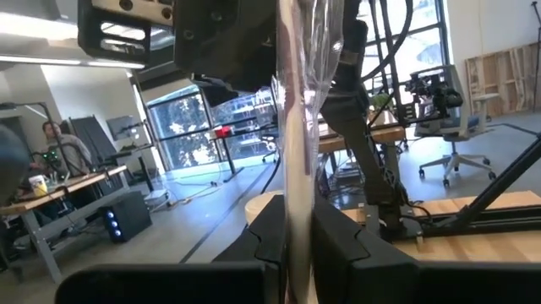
0.04 m — is the wrapped brush at pixel <297, 127> closer than that to the camera? Answer: No.
From where the camera is, is pixel <194, 244> the more distant one compared to pixel <117, 18>? Answer: Yes.
i need the depth for pixel <416, 46>
(in m) Answer: 4.33
